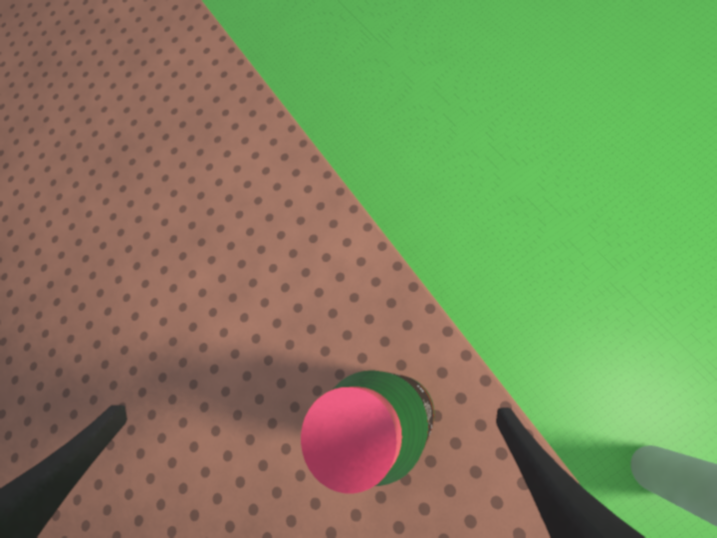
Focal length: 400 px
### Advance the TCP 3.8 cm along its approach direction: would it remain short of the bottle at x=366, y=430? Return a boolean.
false

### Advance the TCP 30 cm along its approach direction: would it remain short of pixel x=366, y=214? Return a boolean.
false

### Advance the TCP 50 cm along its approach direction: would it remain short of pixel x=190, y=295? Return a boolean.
false

